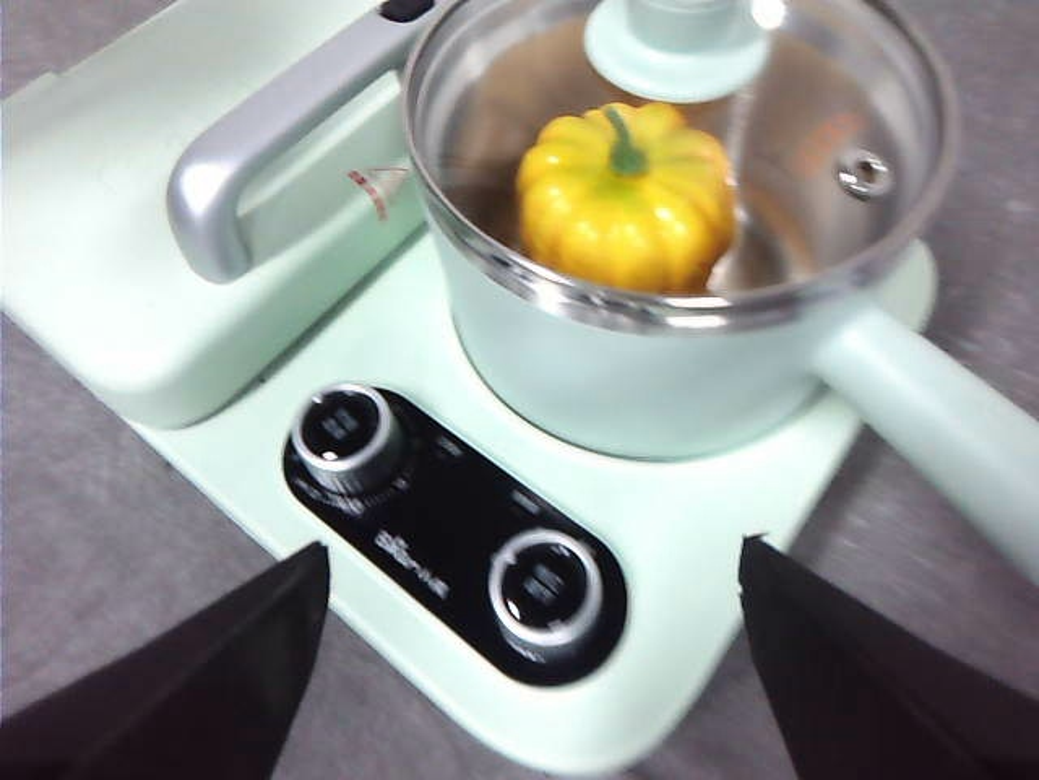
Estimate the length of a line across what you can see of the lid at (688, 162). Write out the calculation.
Actual size: about 15.0 cm
Endpoints: (418, 162), (952, 162)
Size in pixels = 952 - 418 = 534 px
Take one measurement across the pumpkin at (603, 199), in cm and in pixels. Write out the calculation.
Actual size: about 7.5 cm
Endpoints: (518, 199), (732, 199)
Size in pixels = 732 - 518 = 214 px
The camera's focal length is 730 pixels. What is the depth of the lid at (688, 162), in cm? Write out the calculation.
Distance from the camera = focal length * actual size / size in pixels = 730 * 15.0 / 534 = 20.5 cm
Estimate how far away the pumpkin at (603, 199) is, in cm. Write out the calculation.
Distance from the camera = focal length * actual size / size in pixels = 730 * 7.5 / 214 = 25.6 cm
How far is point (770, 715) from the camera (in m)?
0.264
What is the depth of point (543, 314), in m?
0.198
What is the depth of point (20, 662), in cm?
28.2
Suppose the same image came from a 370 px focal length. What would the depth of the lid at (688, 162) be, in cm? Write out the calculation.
Distance from the camera = focal length * actual size / size in pixels = 370 * 15.0 / 534 = 10.4 cm
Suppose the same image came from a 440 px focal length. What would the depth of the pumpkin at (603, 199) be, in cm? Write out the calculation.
Distance from the camera = focal length * actual size / size in pixels = 440 * 7.5 / 214 = 15.4 cm
